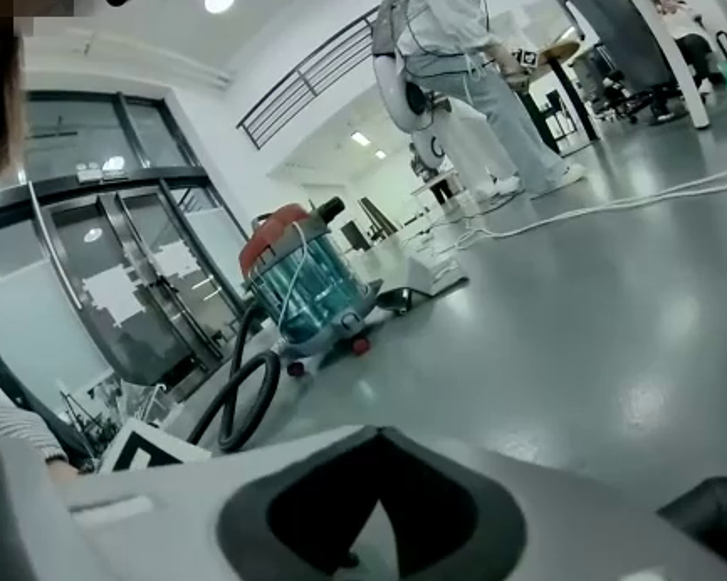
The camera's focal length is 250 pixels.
* **the point at (177, 183) depth from viewpoint:** 3.20 m
* **the point at (210, 321) depth value:** 2.77 m
* **the point at (234, 96) distance from viewpoint:** 4.37 m
* **line length the point at (177, 183) to the point at (428, 251):** 3.91 m
* **closer to camera (the point at (428, 251) vs the point at (210, 355)):** The point at (428, 251)
